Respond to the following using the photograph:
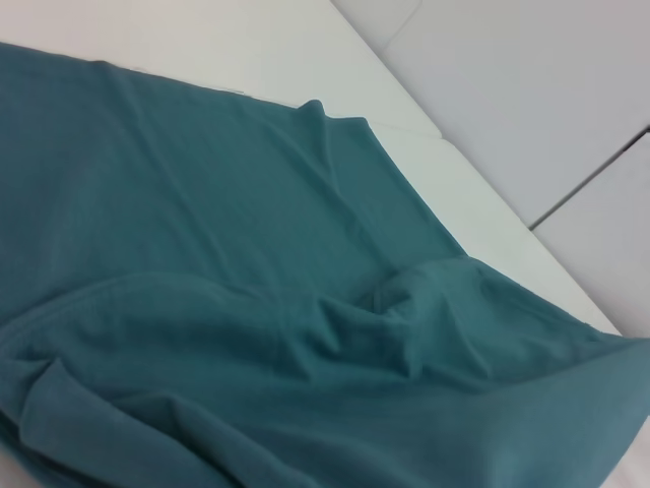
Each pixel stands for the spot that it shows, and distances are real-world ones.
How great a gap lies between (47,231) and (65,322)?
5.5 cm

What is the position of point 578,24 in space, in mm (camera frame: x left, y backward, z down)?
(-350, -844, -302)

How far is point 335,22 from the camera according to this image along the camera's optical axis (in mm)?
984

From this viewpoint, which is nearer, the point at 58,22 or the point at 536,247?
the point at 58,22

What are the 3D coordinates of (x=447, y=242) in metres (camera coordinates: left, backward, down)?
(-0.131, -0.628, -0.006)

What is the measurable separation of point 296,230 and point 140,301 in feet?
0.535

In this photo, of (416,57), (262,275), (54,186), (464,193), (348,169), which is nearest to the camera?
(54,186)

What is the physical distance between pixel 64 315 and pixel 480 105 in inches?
30.79

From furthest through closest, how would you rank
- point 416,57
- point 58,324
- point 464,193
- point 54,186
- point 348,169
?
1. point 416,57
2. point 464,193
3. point 348,169
4. point 54,186
5. point 58,324

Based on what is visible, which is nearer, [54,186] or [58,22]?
[54,186]

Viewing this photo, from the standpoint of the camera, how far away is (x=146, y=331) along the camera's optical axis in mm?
300

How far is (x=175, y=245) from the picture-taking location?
0.359 m

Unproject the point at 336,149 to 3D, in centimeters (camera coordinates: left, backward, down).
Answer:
(-1.8, -60.6, -9.7)

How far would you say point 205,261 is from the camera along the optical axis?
1.199 ft

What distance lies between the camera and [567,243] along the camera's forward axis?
0.876 meters

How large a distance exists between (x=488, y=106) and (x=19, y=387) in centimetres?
81.7

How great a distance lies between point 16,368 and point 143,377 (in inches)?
2.18

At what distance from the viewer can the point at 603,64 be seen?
83.1cm

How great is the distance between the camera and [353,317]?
1.301 feet

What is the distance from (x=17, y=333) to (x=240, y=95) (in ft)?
1.135

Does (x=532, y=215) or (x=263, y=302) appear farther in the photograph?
(x=532, y=215)

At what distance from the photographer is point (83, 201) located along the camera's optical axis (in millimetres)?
337

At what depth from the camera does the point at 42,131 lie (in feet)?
1.165
